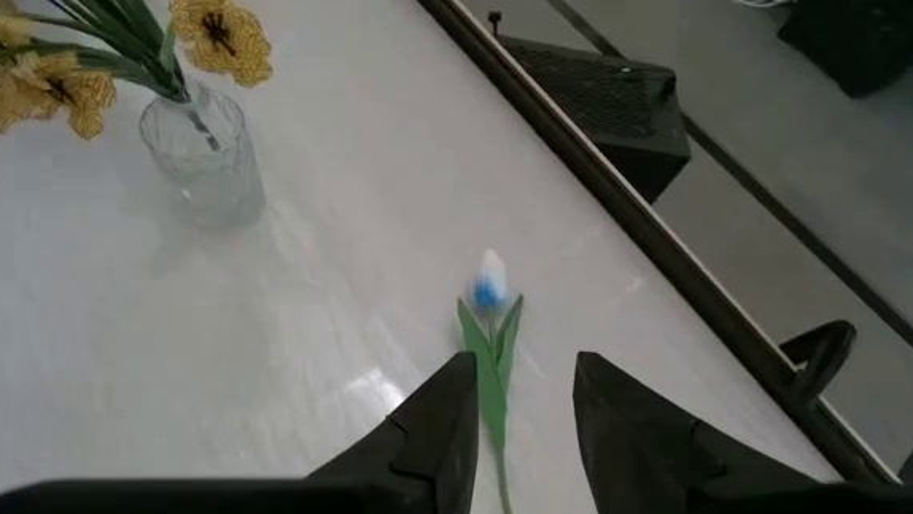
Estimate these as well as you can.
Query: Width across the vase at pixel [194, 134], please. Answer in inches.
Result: 2.3
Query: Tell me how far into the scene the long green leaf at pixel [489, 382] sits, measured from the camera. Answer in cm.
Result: 37.0
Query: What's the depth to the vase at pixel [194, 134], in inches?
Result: 12.7
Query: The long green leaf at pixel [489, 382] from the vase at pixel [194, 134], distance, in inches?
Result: 10.0
